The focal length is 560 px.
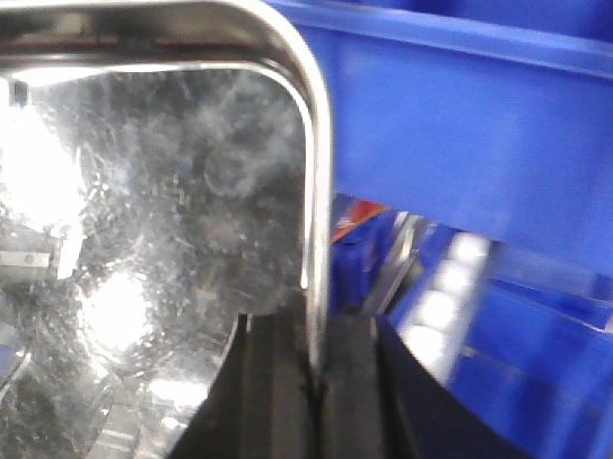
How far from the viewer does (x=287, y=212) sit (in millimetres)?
159

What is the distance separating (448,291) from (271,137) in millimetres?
348

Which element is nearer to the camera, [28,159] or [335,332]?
[335,332]

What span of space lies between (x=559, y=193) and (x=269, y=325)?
1.140 ft

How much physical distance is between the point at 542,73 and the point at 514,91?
22 mm

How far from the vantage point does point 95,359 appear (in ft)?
0.550

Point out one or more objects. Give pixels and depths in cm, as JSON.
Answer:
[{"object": "tray", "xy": [134, 176], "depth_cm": 15.7}]

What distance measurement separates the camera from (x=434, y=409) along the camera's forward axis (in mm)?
86

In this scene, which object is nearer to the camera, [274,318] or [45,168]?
[274,318]

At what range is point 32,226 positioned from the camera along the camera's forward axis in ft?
0.559

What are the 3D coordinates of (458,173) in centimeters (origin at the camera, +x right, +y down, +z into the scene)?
(11.8, -4.4, 43.2)

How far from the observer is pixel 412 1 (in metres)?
0.698

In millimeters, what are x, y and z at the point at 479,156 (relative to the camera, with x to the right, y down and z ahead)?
(128, -54, 413)

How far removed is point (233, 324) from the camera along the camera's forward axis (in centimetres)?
15.7

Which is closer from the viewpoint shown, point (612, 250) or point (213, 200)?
point (213, 200)

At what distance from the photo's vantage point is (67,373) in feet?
0.557

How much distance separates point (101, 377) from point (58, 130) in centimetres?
7.3

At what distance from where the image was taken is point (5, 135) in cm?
16.8
